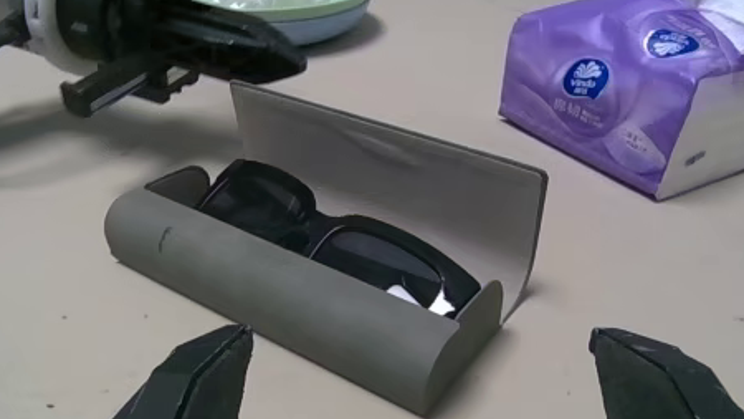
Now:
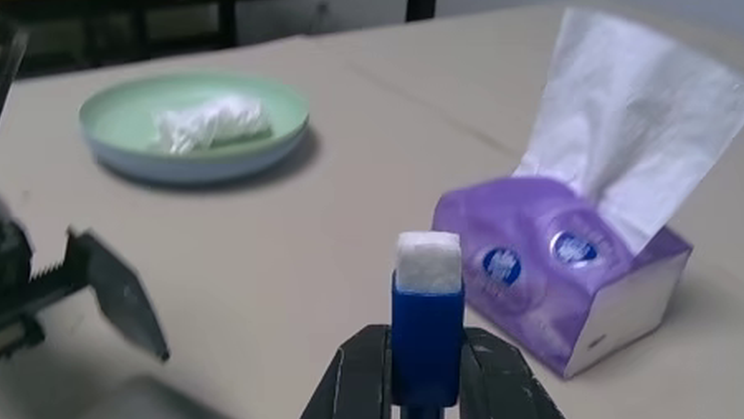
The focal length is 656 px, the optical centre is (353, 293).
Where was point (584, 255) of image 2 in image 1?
[683, 48]
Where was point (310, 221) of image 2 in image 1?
[372, 78]
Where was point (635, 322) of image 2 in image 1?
[738, 145]
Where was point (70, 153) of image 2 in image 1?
hidden
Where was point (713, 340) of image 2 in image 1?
out of view
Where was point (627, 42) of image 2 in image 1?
out of view
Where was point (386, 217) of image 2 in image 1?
[453, 77]
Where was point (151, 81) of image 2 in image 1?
out of view
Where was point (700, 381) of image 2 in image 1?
out of view
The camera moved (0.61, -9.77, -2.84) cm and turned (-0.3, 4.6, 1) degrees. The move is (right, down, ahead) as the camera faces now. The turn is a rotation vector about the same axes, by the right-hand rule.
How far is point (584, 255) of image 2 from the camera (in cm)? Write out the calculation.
In image 1: (683, 48)
Lens distortion: small
Without the rotation = (683, 48) rotated by (0.3, -4.6, -1) degrees = (616, 48)
Shift in y = 48 − 255 = -207 px
Pixels from centre = 48 − 293 = -245 px
Depth = (focal length × move down − pixels from centre × move ahead) / shift = (656 × (-9.77) − (-245) × (-2.84)) / (-207) = (-6409.12 − 695.8) / (-207) = -7104.92 / (-207) = 34.3 cm
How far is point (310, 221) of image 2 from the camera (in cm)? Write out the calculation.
In image 1: (372, 78)
Lens distortion: small
Without the rotation = (372, 78) rotated by (0.3, -4.6, -1) degrees = (315, 74)
Shift in y = 74 − 221 = -147 px
Pixels from centre = 74 − 293 = -219 px
Depth = (focal length × move down − pixels from centre × move ahead) / shift = (656 × (-9.77) − (-219) × (-2.84)) / (-147) = (-6409.12 − 621.96) / (-147) = -7031.08 / (-147) = 47.8 cm
